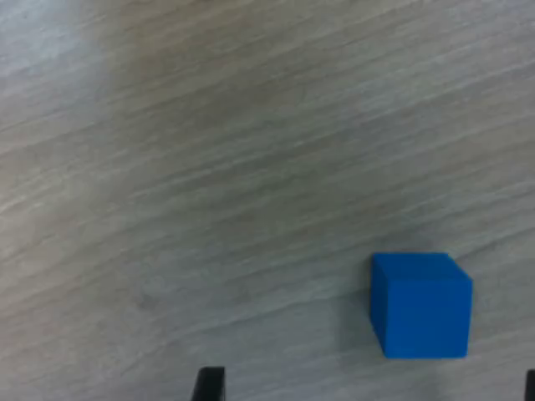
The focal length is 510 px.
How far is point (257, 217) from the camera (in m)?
0.177
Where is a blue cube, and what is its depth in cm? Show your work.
Position in the image: (420, 307)
Edge pixels: (421, 252), (421, 357)
Size in the image = 357 - 252 = 105 px
Real size: about 3.5 cm
Distance = focal length * real size / size in the image = 510 * 3.5 / 105 = 17.0 cm
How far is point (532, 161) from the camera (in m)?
0.169
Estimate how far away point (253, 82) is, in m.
0.166
